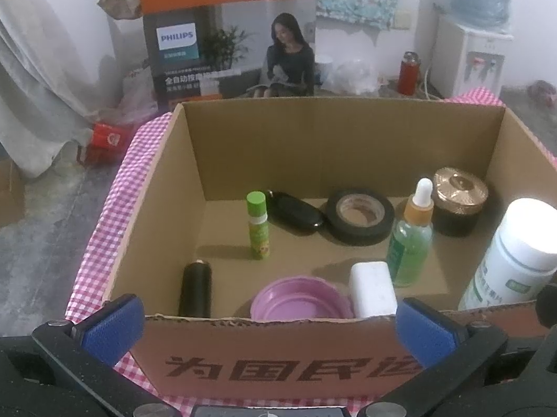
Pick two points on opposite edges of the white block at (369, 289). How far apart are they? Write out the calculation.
Real span ≈ 2.9 cm
Endpoints: (350, 293), (393, 286)
Span in the image = √((393 − 350)² + (293 − 286)²) = 44 px
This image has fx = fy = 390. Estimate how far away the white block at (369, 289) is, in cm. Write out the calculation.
Depth = focal length × real span ÷ span in the image = 390 × 2.9 ÷ 44 = 25.7 cm
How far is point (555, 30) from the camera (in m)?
1.39
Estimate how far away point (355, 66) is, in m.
1.55
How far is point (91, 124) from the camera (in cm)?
110.8
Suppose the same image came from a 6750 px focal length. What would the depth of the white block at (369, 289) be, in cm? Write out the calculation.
Depth = focal length × real span ÷ span in the image = 6750 × 2.9 ÷ 44 = 444.9 cm
